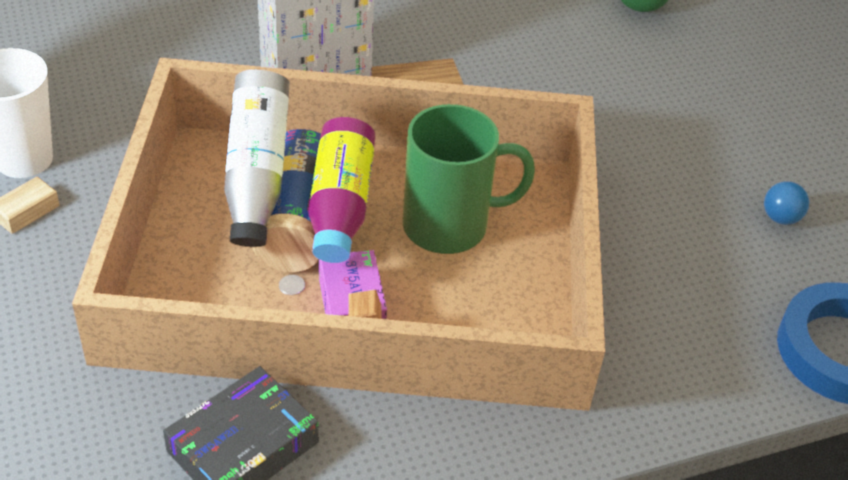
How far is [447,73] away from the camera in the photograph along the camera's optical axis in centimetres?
123.3

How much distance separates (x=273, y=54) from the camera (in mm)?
1150

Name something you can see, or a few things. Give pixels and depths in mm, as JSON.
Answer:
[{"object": "ball", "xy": [786, 203], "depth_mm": 1082}]

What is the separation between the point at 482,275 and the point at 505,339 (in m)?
0.148

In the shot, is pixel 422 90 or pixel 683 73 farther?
pixel 683 73

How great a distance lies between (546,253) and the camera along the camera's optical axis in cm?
106.2

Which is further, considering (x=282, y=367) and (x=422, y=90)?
(x=422, y=90)

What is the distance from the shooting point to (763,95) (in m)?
1.240

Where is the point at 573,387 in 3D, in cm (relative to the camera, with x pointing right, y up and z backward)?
(11.6, -11.4, -93.0)

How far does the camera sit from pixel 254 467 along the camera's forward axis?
33.97 inches

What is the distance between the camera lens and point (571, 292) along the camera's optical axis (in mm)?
1031

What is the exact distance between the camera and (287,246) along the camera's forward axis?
1.000 meters

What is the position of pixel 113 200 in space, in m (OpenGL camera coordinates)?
(-0.252, 0.032, -0.975)

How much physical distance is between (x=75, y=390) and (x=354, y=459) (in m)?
0.226

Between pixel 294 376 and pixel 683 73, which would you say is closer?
pixel 294 376

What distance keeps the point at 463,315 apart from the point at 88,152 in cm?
39.3

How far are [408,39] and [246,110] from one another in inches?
13.12

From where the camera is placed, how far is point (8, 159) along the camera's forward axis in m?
1.073
